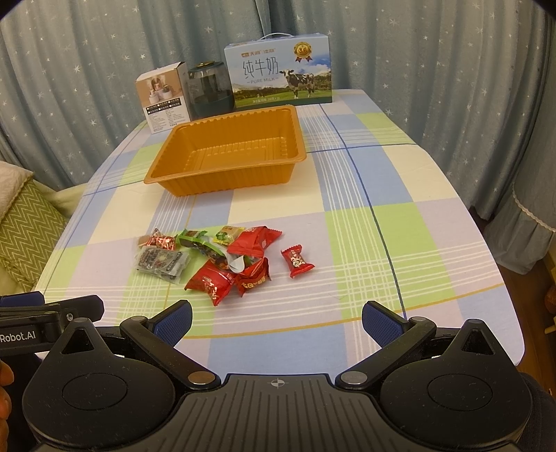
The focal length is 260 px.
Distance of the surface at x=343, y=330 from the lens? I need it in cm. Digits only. 26.2
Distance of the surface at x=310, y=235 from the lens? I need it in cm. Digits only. 35.6
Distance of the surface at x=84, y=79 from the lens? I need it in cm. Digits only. 65.2
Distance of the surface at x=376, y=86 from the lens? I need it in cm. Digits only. 78.5
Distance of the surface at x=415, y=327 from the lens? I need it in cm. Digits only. 8.0
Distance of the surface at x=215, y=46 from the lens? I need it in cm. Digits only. 72.0
